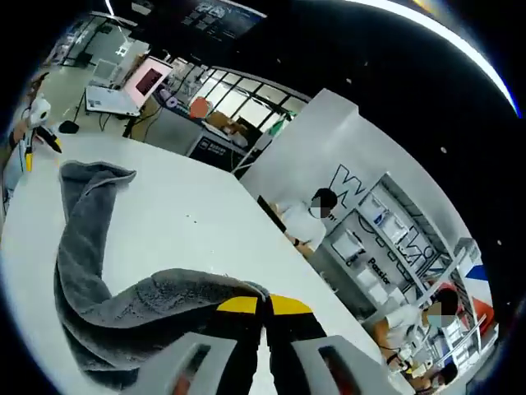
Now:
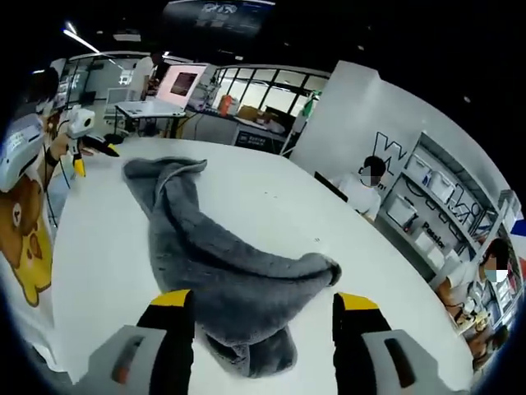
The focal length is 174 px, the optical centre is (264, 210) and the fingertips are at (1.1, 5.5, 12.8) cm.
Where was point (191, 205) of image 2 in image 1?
[98, 221]
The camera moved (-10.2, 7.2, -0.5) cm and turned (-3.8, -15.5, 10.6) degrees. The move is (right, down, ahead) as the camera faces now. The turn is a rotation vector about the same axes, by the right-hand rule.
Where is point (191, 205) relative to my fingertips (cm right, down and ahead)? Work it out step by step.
In image 1: (98, 221)
Lens distortion: too large to triangulate
Estimated depth ≈ 25.0 cm
Right of the camera ≈ -11.1 cm
Down from the camera ≈ -0.9 cm
From the fingertips = (right, down, depth) - fingertips = (-11.1, -0.9, 25.0) - (1.1, 5.5, 12.8) = (-12.2, -6.4, 12.2) cm
Would closing now pinch that exact spot? no
